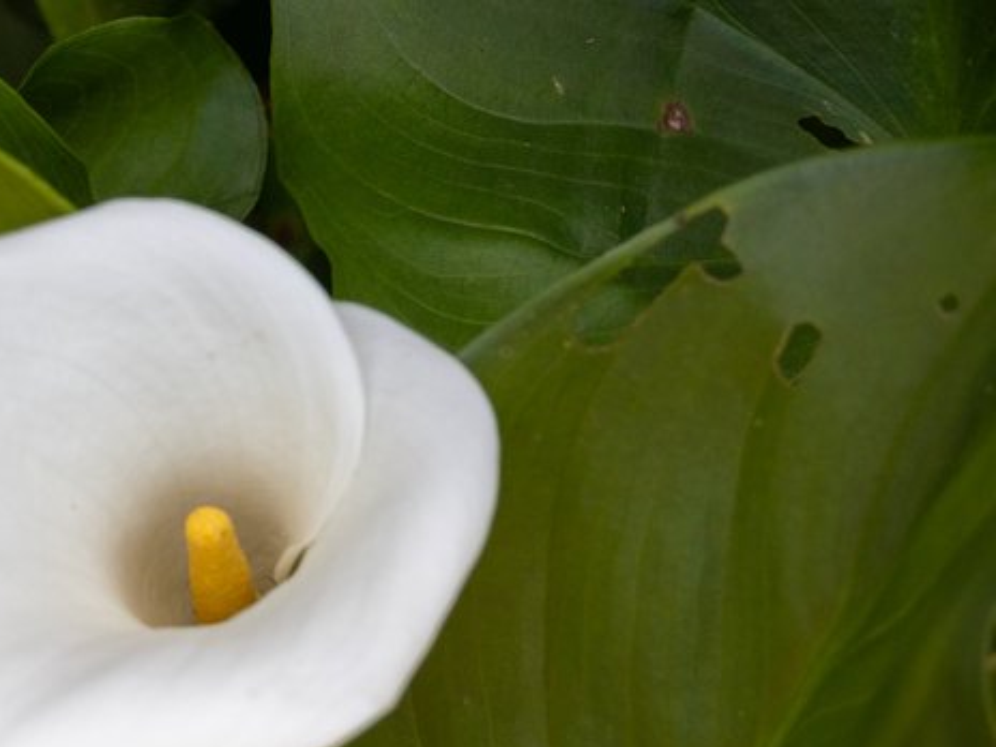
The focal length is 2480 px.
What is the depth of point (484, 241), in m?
0.555
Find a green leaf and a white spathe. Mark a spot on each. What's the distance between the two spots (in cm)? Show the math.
Green leaf: at (155, 112), depth ≈ 57.2 cm
White spathe: at (74, 529), depth ≈ 40.5 cm
Difference across the image ≈ 9.6 cm
Depth difference = 57.2 − 40.5 = 16.7 cm
Total distance = √(difference across the image² + depth difference²) = √(9.6² + 16.7²) = 19.3 cm
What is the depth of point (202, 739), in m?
0.346
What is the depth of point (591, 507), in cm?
43.9
